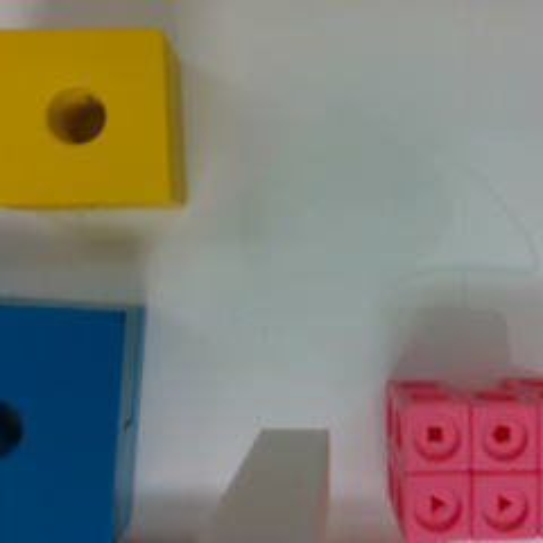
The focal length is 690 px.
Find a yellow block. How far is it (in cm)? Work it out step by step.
Pixel: (91, 139)
Endpoints: (92, 30), (92, 204)
Size in the image = 204 - 30 = 174 px
Real size ≈ 5.0 cm
Distance from the camera = focal length · real size / size in the image = 690 · 5.0 / 174 = 19.8 cm
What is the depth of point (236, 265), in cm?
23.2
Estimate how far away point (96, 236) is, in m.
0.228
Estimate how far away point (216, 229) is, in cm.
23.1
